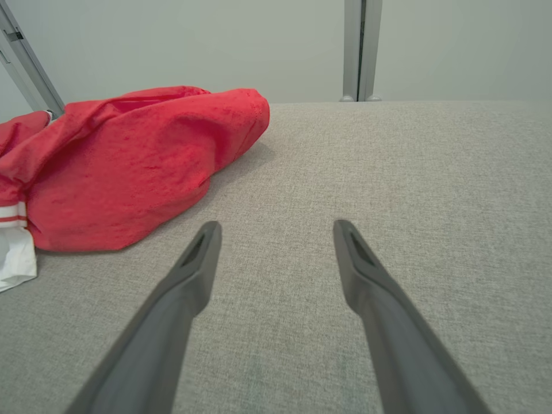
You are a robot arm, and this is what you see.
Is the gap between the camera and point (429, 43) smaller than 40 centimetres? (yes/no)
No.
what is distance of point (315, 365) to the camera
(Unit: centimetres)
Somewhere near 15.2 centimetres.
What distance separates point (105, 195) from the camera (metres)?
Around 0.208 metres.
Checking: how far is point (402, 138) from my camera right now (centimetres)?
29.4 centimetres or so.
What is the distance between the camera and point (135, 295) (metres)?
The camera is 0.194 metres from point (135, 295).
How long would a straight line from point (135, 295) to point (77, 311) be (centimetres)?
My estimate is 4.4 centimetres.
